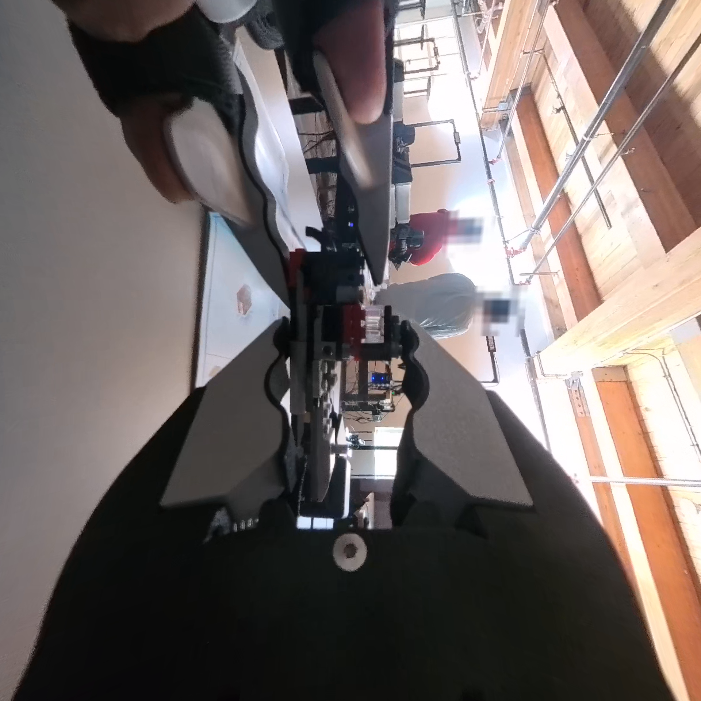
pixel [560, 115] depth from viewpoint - 162.8in
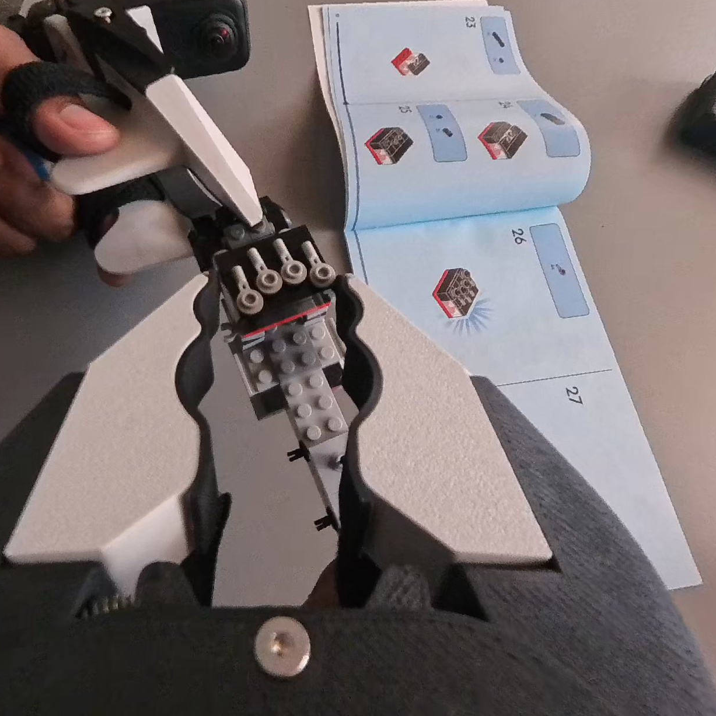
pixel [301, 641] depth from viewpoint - 2.1in
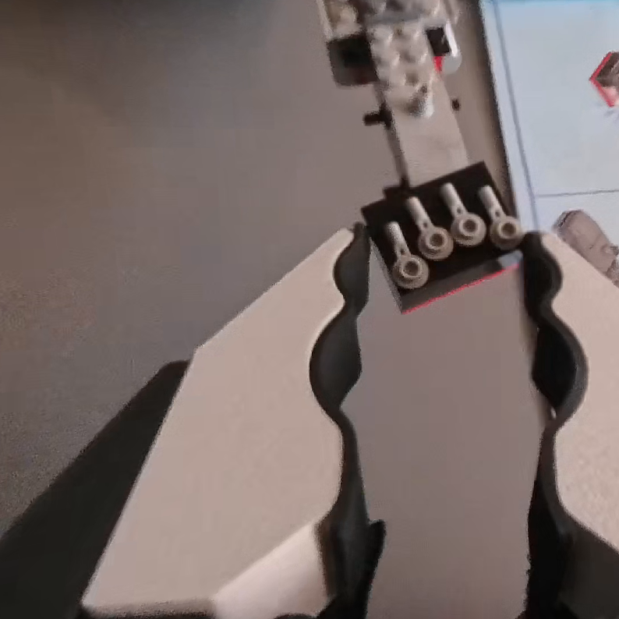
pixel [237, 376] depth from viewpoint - 3.8in
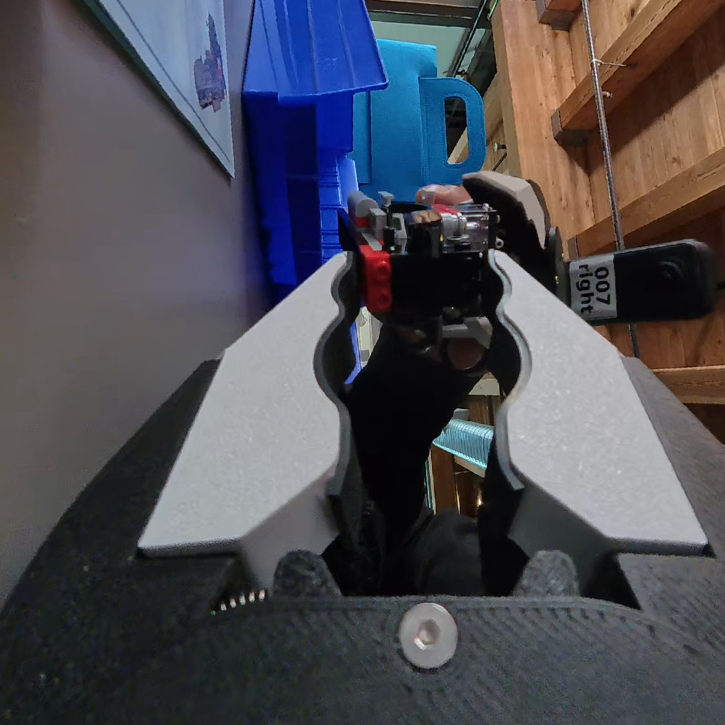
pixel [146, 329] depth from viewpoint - 5.3in
